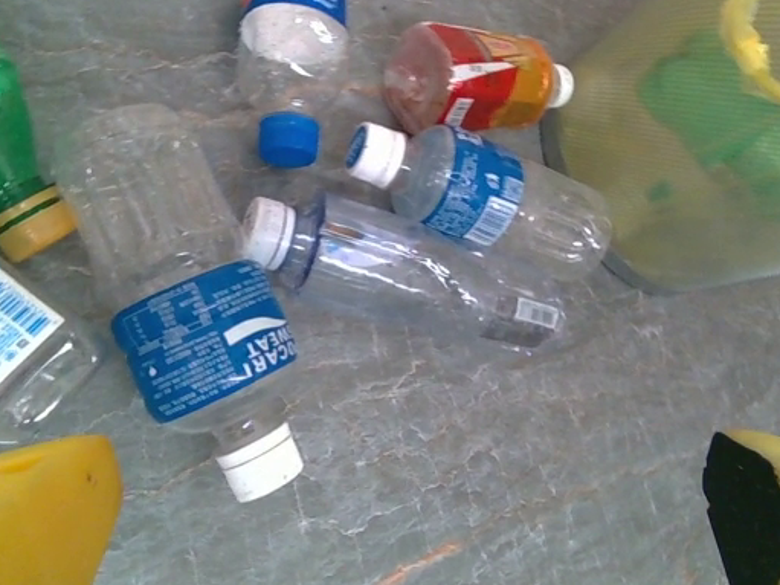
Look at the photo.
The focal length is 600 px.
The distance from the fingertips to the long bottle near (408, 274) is 19.5 centimeters.
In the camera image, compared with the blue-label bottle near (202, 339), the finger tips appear lower.
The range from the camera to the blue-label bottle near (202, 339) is 22.0 centimeters.
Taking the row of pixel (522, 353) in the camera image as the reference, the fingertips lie below it.
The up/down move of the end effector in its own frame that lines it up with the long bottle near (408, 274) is 6.8 centimeters down.
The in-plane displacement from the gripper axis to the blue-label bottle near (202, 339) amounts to 7.6 centimeters left and 5.7 centimeters down.
